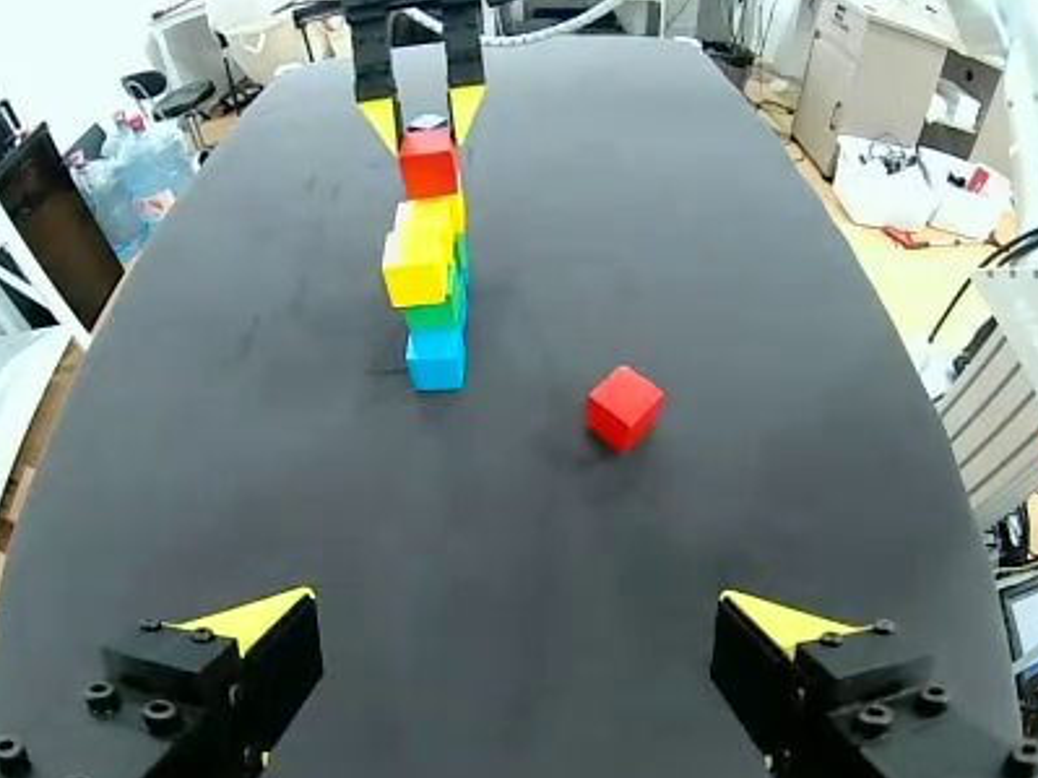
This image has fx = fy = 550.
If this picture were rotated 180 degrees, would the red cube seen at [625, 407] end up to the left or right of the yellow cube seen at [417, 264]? left
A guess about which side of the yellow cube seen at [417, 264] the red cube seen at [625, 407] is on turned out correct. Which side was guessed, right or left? right
